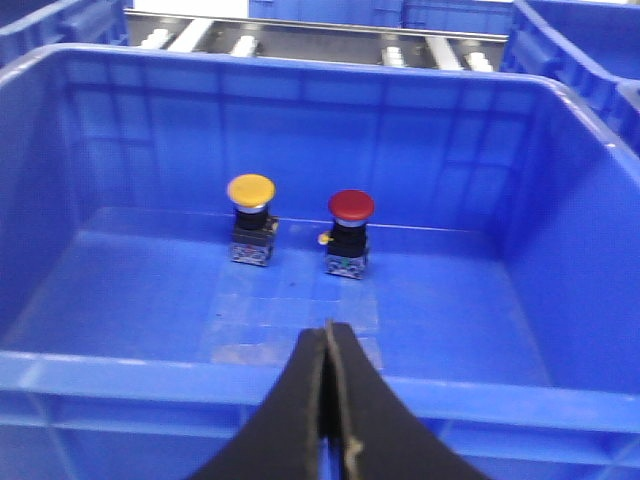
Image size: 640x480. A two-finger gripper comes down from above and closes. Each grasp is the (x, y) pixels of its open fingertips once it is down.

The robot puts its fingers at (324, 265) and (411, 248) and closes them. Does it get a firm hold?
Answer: No

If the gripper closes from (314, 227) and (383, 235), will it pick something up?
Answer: Yes

